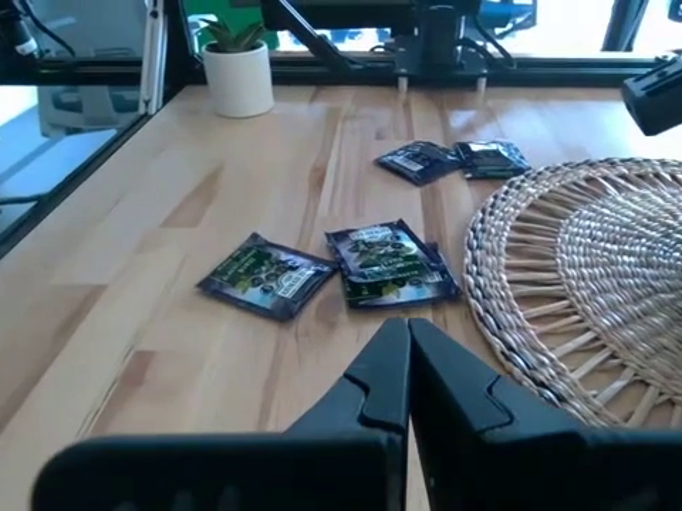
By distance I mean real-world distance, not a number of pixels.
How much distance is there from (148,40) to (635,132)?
0.599m

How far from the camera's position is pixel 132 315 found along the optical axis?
300mm

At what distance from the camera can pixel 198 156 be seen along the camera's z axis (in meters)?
0.481

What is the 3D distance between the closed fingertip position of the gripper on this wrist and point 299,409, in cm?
14.9

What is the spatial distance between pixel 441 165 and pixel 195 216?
0.229 metres

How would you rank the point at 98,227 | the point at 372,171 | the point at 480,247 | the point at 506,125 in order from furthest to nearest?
the point at 506,125
the point at 372,171
the point at 98,227
the point at 480,247

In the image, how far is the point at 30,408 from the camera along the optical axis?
0.249 m

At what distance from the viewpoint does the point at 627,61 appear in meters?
0.644

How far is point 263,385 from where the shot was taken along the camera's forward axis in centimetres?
25.2

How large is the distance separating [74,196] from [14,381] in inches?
8.34

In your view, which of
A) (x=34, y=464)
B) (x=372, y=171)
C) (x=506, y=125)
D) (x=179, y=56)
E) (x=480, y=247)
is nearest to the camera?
(x=34, y=464)

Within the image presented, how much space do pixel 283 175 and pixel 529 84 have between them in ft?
1.312

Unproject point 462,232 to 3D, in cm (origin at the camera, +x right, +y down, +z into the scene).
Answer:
(9.5, -1.8, 35.3)

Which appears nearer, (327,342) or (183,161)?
(327,342)

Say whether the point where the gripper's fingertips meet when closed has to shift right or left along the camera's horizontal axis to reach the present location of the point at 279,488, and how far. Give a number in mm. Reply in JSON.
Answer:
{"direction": "left", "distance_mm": 22}

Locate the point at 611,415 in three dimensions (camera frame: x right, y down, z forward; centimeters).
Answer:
(13.6, 8.0, 22.2)

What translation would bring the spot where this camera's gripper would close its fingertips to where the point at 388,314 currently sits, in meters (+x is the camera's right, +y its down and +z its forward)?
(0.013, 0.018, 0.181)

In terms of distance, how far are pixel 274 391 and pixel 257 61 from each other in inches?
16.55

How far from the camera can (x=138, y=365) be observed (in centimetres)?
26.7

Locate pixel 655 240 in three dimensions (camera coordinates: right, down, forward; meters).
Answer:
(0.237, -0.011, 0.332)

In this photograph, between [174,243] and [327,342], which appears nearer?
[327,342]

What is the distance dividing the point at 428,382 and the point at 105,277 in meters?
0.309

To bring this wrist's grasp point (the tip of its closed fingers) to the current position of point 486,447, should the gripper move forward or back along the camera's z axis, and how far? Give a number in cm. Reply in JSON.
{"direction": "back", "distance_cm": 5.3}

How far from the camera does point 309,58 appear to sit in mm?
679

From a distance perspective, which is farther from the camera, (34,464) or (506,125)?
(506,125)

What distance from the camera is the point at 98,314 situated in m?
0.303

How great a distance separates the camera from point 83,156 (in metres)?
0.491
